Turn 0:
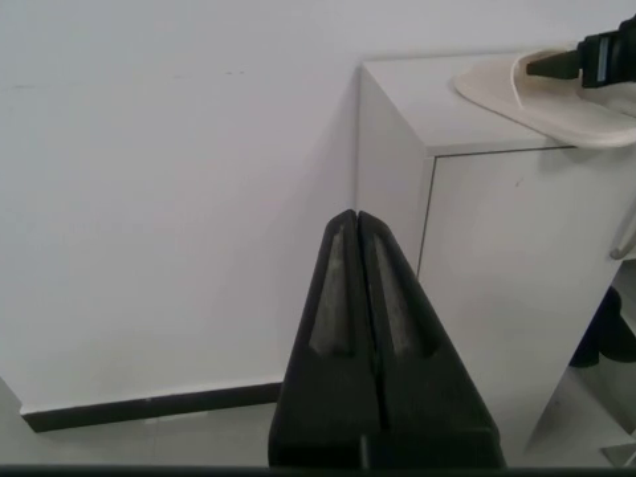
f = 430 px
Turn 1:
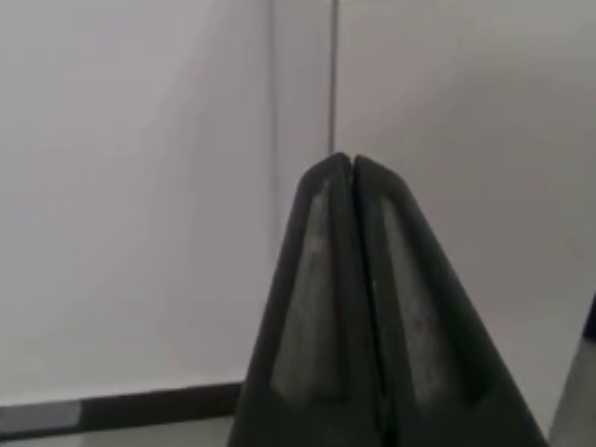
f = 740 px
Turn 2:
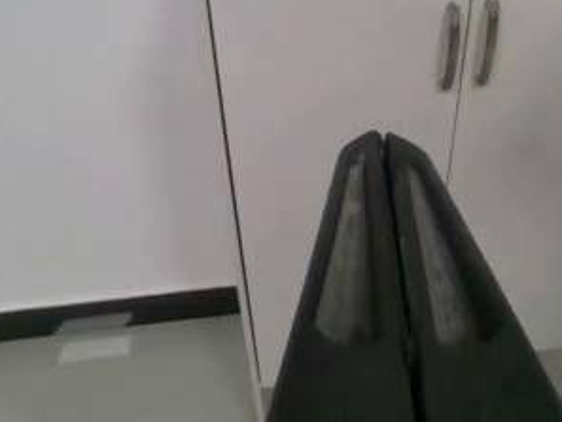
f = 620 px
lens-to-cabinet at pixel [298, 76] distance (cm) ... 76
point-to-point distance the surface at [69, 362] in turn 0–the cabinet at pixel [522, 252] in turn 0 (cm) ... 85
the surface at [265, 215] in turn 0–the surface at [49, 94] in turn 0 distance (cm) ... 33
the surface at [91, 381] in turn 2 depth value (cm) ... 134
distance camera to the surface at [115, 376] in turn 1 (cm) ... 103
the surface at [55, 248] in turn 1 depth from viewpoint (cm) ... 88
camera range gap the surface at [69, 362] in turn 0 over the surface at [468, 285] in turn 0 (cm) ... 38
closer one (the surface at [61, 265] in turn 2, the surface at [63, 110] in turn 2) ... surface at [63, 110] in turn 2
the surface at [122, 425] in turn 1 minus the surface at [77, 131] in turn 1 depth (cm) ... 27
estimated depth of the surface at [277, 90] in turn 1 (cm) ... 74
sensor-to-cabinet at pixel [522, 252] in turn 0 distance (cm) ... 45
